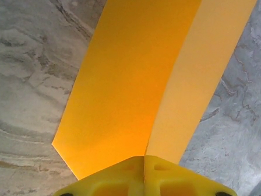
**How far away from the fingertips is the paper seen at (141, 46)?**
49mm.

